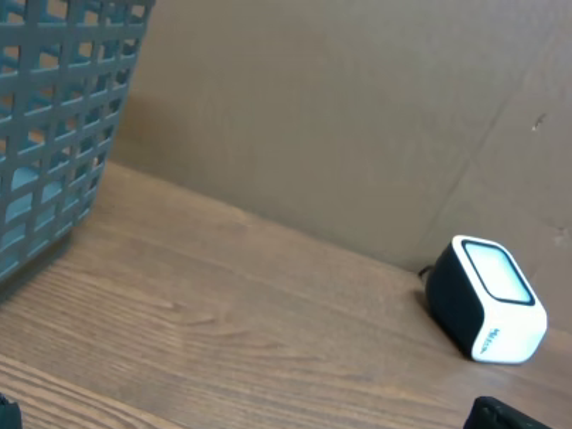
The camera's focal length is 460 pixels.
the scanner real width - 140 mm.
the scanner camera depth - 457 mm.
